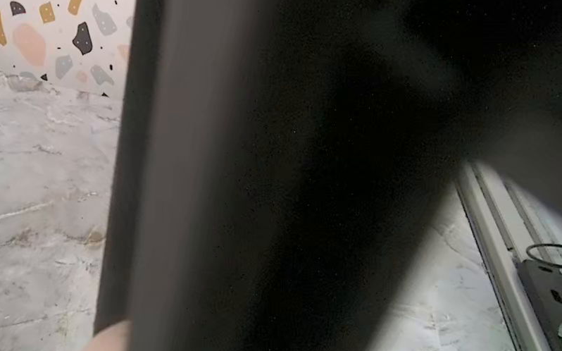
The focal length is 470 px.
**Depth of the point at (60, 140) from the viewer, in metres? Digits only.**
0.491

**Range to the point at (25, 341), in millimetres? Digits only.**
275

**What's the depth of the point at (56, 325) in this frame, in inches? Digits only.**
11.5

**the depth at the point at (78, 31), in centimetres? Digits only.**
65.6

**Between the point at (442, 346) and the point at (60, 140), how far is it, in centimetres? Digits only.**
40.6

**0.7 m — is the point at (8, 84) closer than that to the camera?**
yes

